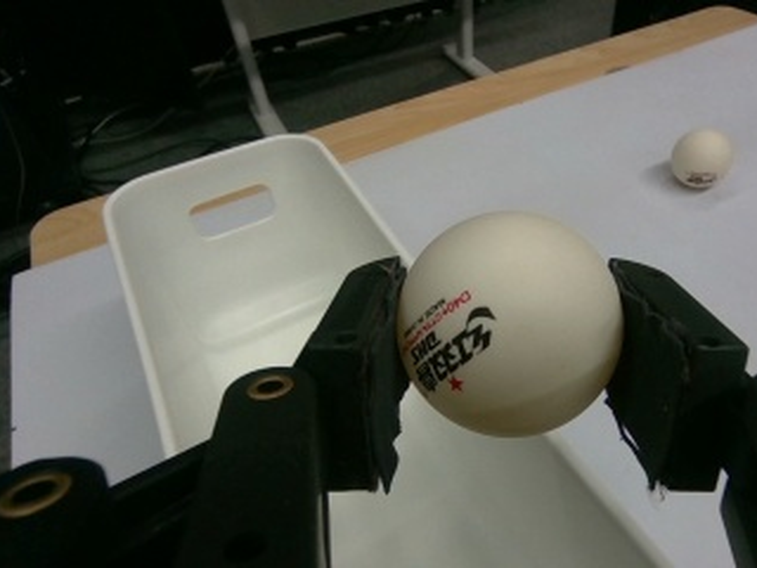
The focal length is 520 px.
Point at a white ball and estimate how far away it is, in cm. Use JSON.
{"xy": [701, 150], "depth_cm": 34.6}
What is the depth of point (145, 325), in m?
0.181
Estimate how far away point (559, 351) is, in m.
0.068
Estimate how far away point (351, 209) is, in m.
0.236
